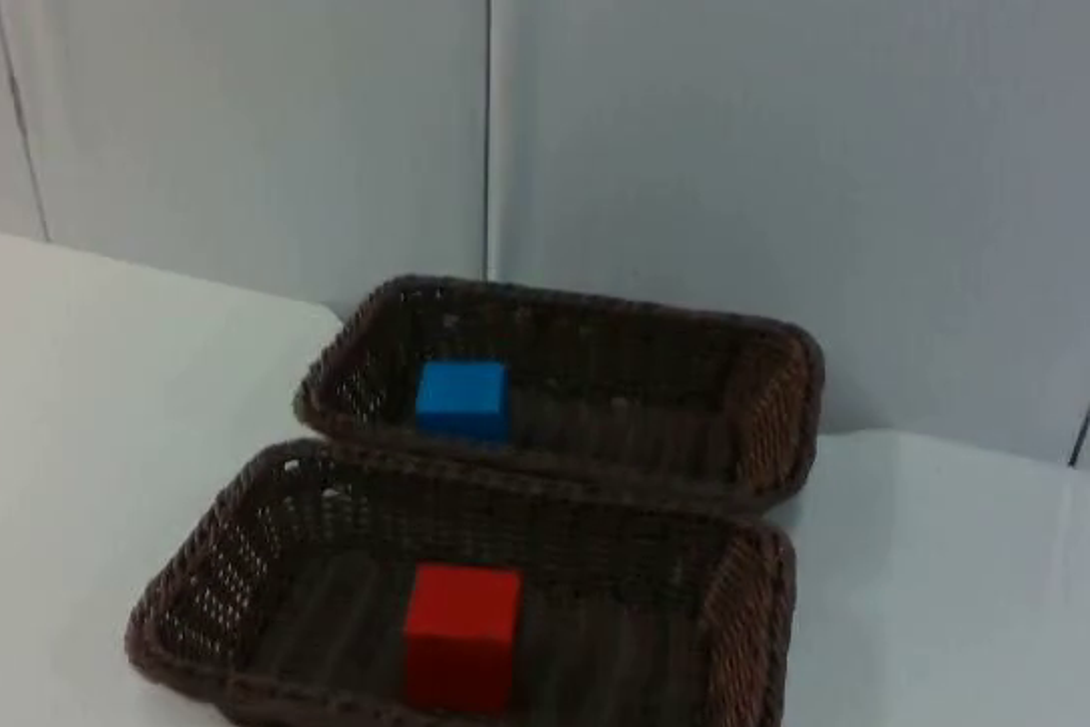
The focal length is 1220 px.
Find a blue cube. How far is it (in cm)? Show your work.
Location: (462, 400)
Endpoints: (416, 402), (506, 402)
Apparent size = 506 - 416 = 90 px
True size ≈ 5.3 cm
Distance = focal length * true size / apparent size = 1220 * 5.3 / 90 = 71.8 cm
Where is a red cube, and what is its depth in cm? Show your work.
Location: (462, 613)
Endpoints: (404, 634), (512, 643)
Apparent size = sqrt((512 - 404)^2 + (643 - 634)^2) = 108 px
True size ≈ 5.0 cm
Distance = focal length * true size / apparent size = 1220 * 5.0 / 108 = 56.5 cm
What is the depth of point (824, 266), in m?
0.76
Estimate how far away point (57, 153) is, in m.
0.98
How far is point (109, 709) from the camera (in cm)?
61.0
